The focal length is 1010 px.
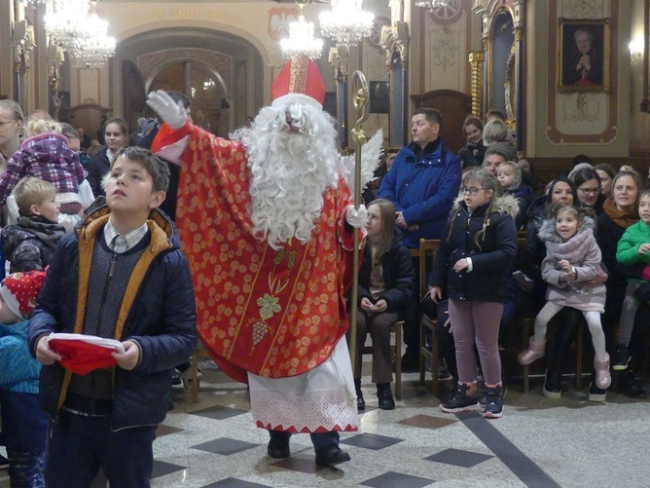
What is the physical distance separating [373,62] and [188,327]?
1729cm

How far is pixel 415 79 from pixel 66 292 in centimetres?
1342

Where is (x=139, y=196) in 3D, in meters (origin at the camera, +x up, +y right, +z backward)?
(0.15, -0.57, -3.08)

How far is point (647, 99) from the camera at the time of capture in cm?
1342

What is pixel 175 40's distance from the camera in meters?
27.4

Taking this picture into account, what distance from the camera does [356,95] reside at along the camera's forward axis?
5153 mm

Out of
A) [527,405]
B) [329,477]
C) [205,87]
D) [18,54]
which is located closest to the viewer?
[329,477]

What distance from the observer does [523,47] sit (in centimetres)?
1204

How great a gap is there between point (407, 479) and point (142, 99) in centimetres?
2241

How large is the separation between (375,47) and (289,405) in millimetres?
15830

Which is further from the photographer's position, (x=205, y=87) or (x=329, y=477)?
(x=205, y=87)

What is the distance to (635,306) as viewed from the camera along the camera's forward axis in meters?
6.33

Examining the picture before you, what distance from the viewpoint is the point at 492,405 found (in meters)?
5.81

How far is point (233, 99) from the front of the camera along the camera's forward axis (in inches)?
1158

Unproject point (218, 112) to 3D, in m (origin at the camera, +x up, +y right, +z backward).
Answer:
(4.04, -3.27, -30.99)

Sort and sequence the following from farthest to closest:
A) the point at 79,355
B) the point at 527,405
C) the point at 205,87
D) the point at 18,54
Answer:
the point at 205,87
the point at 18,54
the point at 527,405
the point at 79,355

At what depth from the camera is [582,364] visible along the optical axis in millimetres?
6716

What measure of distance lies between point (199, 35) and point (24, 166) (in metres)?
21.1

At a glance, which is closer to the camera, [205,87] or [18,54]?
[18,54]

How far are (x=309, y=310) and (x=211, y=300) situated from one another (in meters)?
0.48

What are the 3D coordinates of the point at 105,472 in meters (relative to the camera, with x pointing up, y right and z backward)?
(-0.71, -0.68, -3.12)

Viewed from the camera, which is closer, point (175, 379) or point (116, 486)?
point (116, 486)

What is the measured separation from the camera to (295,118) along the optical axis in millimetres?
4812
